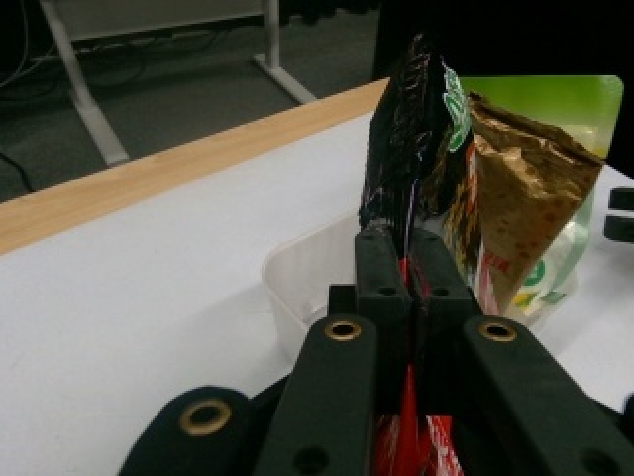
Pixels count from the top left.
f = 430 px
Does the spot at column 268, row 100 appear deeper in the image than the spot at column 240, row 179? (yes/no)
Yes
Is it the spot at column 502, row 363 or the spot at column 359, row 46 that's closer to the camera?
spot at column 502, row 363
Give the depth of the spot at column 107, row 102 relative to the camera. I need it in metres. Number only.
1.65
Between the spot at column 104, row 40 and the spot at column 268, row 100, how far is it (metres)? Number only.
0.75
